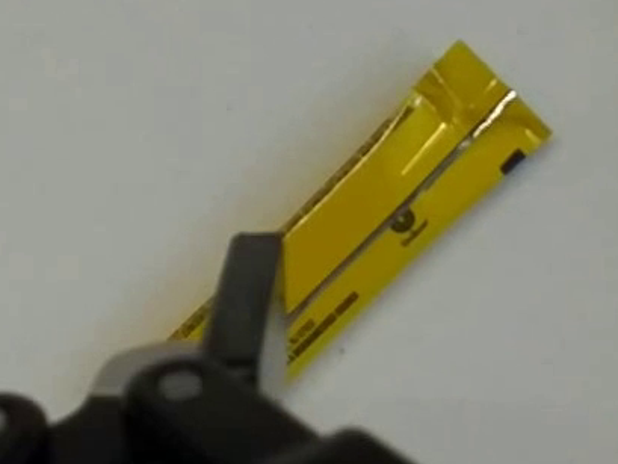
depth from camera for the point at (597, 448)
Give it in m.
~0.255 m

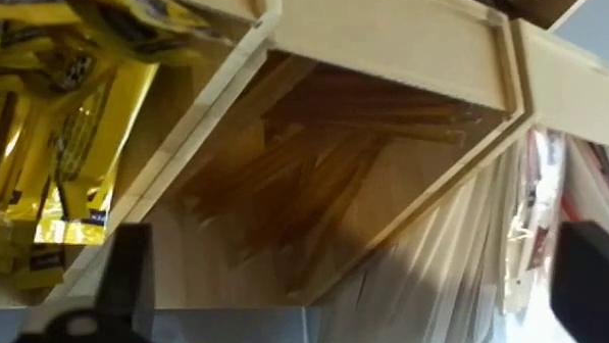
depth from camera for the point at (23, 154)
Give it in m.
~0.259 m

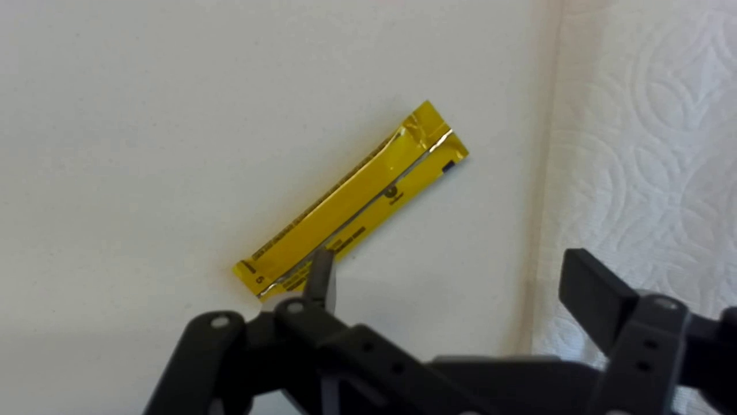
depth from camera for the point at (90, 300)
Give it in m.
~0.175 m

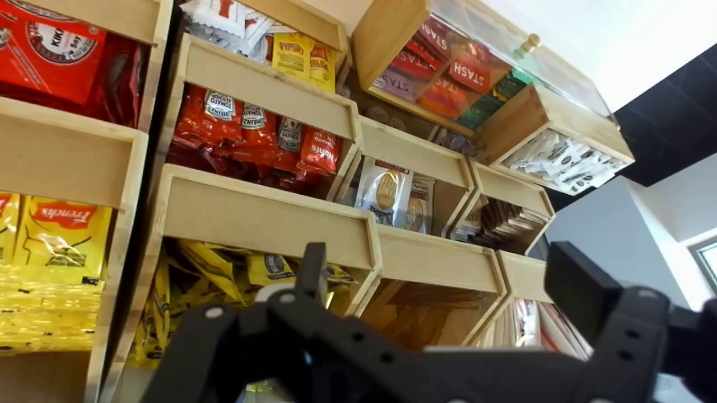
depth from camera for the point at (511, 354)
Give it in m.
~0.095 m

